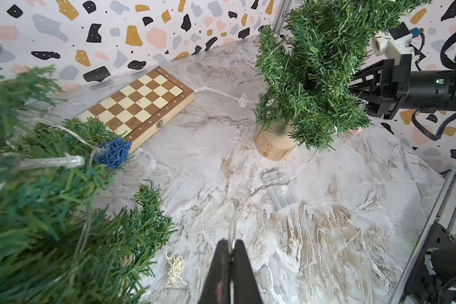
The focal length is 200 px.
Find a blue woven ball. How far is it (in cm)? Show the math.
Location: (113, 154)
Edge pixels: (100, 145), (126, 158)
Size in pixels = √((126 - 100)² + (158 - 145)²) = 29 px
Real size ≈ 2.8 cm
Depth = focal length · real size / size in pixels = 200 · 2.8 / 29 = 19.3 cm
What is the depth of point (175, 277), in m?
0.321
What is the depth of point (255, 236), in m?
0.377
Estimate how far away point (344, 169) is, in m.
0.504
